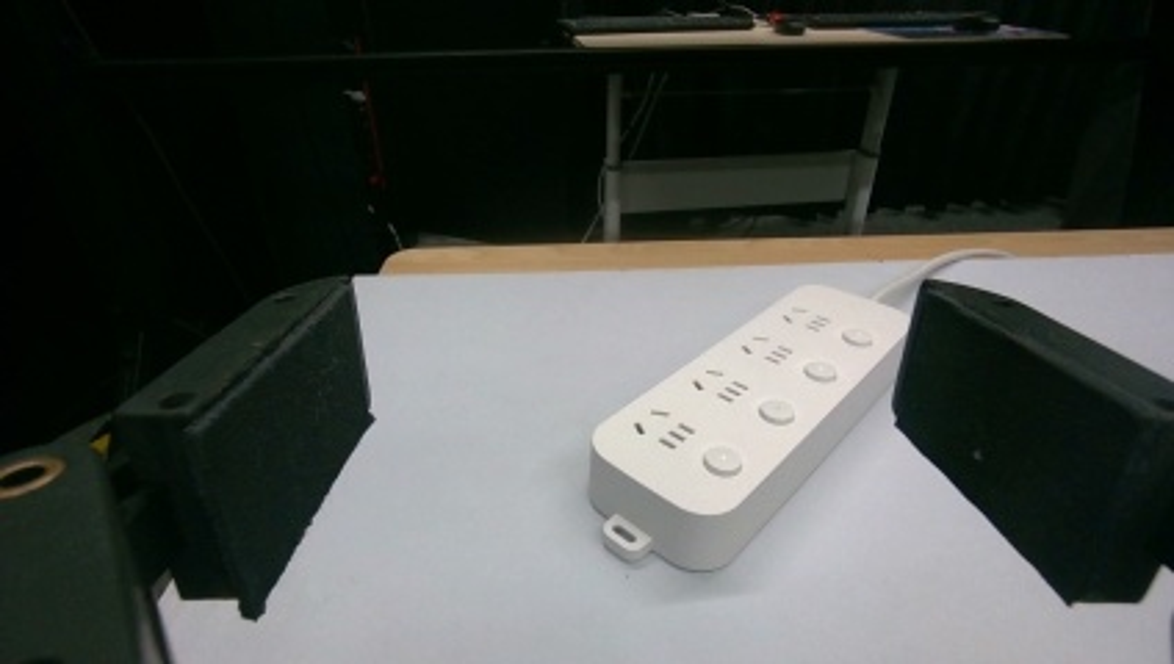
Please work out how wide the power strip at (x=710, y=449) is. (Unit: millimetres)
Around 74 mm across.
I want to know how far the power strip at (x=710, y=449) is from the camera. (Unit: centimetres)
About 24.4 cm.
